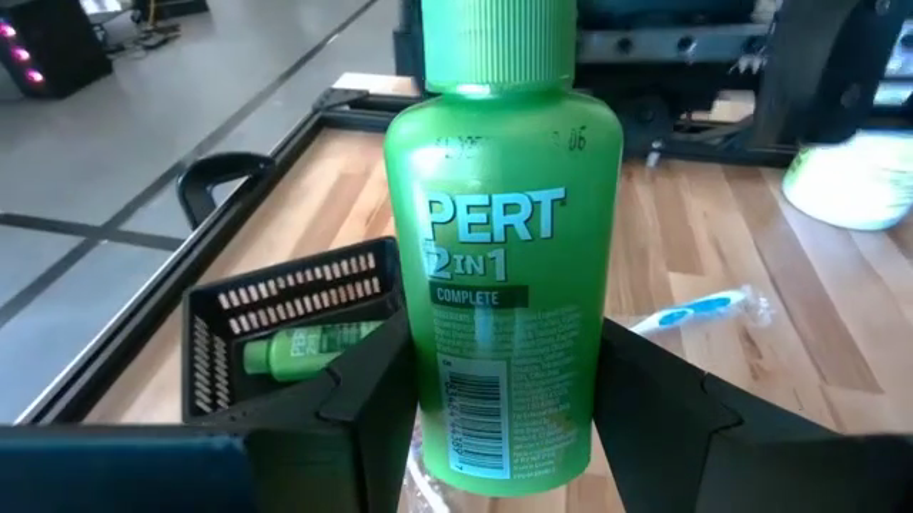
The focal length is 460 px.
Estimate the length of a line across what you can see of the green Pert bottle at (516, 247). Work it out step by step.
Physical span ≈ 3.4 cm
Edges: (400, 247), (608, 247)
Apparent span = 608 - 400 = 208 px
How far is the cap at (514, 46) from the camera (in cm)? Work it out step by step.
Physical span ≈ 2.2 cm
Edges: (425, 46), (574, 46)
Apparent span = 574 - 425 = 149 px
Distance from the camera = focal length × physical span / apparent span = 460 × 2.2 / 149 = 6.8 cm
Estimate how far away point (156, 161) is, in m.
2.280
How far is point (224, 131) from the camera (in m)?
2.519
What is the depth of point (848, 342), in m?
0.356
